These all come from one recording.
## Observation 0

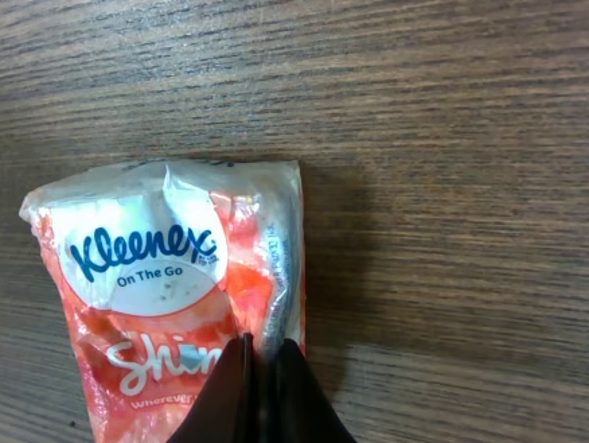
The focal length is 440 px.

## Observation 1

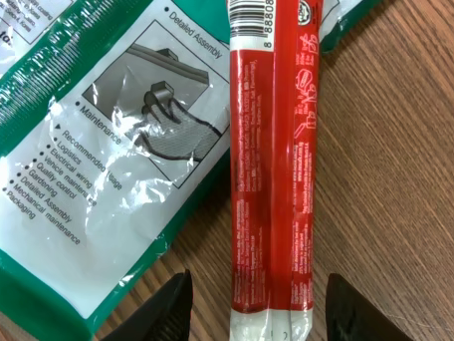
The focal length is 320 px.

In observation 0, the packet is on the left.
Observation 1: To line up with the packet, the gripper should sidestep left.
